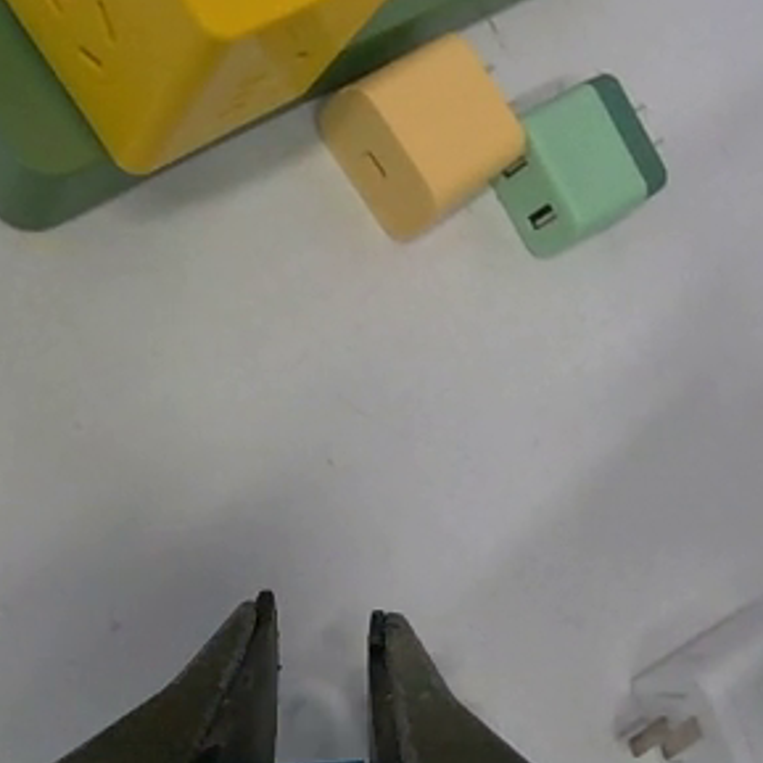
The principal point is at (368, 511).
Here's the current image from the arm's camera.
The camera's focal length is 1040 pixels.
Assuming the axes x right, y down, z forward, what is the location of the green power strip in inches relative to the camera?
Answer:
(-2.9, -3.0, 8.9)
